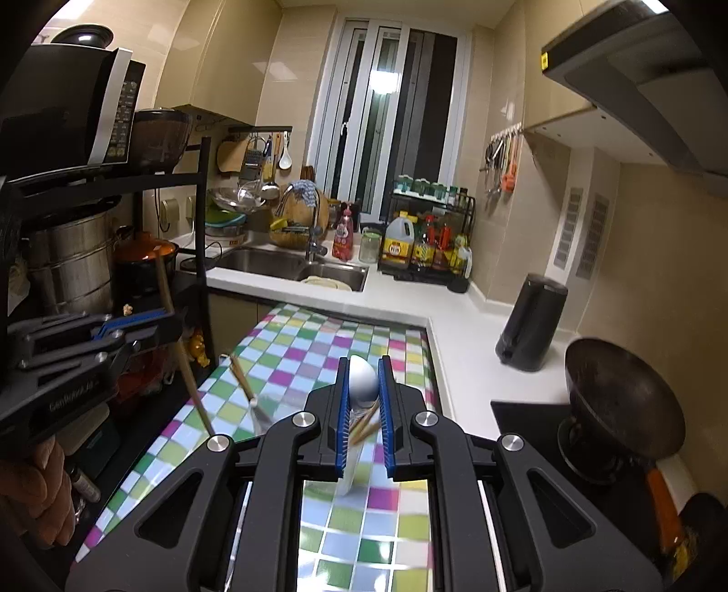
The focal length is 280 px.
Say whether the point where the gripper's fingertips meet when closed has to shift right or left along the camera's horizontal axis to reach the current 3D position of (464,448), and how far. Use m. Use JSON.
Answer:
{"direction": "right", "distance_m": 0.026}

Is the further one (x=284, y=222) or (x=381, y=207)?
(x=381, y=207)

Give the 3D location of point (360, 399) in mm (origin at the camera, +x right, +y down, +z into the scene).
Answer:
(-1, 43, 115)

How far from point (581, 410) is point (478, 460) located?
435 mm

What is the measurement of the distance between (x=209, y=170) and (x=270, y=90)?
1.815 feet

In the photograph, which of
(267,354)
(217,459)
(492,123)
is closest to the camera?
(217,459)

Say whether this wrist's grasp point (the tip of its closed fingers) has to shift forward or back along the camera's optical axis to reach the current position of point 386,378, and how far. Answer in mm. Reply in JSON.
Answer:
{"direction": "back", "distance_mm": 24}

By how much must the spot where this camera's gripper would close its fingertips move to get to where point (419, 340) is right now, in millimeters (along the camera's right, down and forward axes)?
(172, 93, 720)

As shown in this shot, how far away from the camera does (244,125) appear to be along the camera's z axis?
117.8cm

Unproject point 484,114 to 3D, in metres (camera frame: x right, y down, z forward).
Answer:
(0.618, -0.943, 1.103)

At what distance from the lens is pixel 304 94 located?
1.149 m

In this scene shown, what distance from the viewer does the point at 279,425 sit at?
75 millimetres

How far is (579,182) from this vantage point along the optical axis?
2.275 ft

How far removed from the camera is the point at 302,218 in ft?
3.984

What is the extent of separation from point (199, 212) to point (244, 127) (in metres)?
0.783

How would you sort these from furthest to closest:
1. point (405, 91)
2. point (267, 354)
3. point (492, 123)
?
point (405, 91) > point (492, 123) > point (267, 354)

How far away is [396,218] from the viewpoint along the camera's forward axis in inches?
49.01

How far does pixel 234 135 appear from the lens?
1.240 m

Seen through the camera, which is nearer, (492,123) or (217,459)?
(217,459)

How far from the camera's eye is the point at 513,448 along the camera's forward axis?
62mm

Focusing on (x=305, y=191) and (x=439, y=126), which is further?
(x=439, y=126)

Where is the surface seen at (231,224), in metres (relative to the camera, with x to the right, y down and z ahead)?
(-0.648, -0.362, 1.234)

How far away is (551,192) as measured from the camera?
0.791 m

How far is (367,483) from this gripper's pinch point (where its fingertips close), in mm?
371

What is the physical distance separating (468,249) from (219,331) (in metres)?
1.088

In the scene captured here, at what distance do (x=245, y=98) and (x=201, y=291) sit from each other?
3.175 feet

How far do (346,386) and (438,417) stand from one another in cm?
3.7
